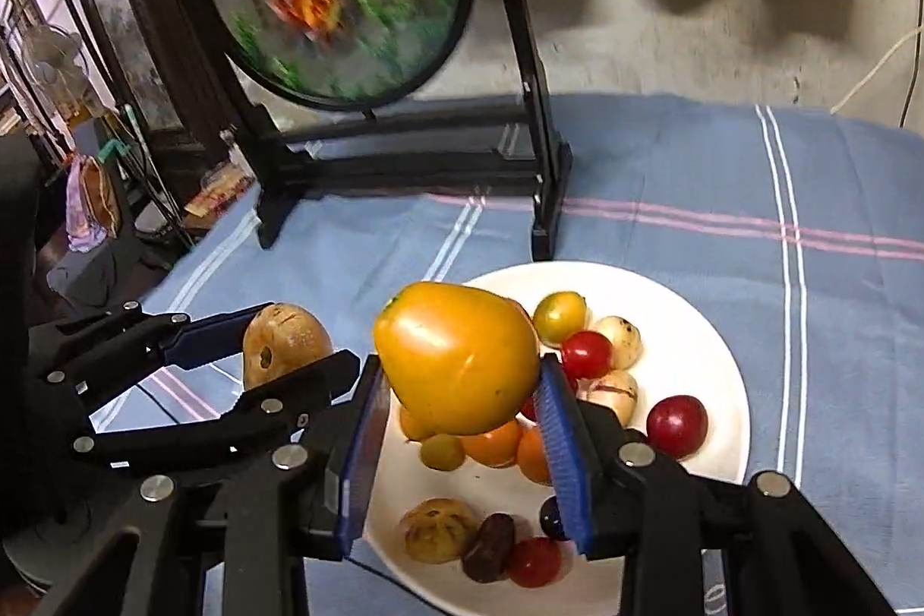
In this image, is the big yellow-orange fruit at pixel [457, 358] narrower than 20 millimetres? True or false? false
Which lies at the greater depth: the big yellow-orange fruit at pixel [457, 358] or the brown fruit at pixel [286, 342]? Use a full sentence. Of the big yellow-orange fruit at pixel [457, 358] and the brown fruit at pixel [286, 342], the one farther from the camera is the brown fruit.
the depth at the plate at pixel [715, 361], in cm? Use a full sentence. The z-distance from the camera to the plate at pixel [715, 361] is 26.2 centimetres.
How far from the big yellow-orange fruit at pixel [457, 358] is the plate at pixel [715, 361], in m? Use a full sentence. A straight line from the plate at pixel [715, 361] to the big yellow-orange fruit at pixel [457, 358] would be 0.233 metres long.
